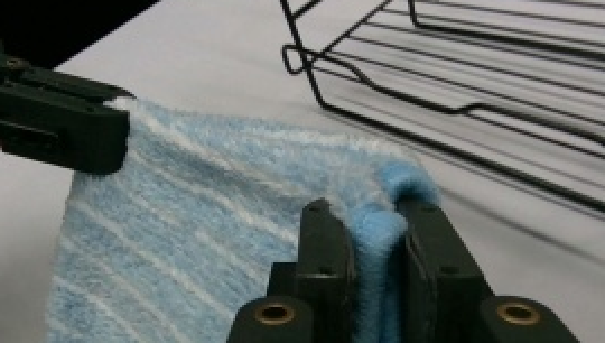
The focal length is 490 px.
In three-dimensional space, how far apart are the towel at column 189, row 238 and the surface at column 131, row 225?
2.5cm
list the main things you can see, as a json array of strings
["striped cloth", "wire rack", "gripper in the foreground", "second gripper at the left", "white surface"]
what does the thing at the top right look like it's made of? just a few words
black metal wire
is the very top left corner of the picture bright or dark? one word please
dark
